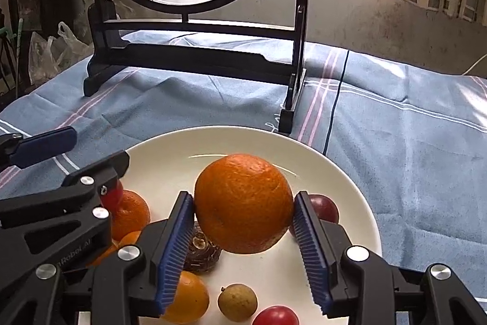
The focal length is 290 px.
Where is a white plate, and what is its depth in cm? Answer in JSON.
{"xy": [356, 205], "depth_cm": 22.3}
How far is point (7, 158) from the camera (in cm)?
12.7
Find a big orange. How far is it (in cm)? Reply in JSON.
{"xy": [243, 203], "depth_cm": 10.7}
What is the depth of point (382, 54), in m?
0.97
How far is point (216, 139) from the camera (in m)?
0.30
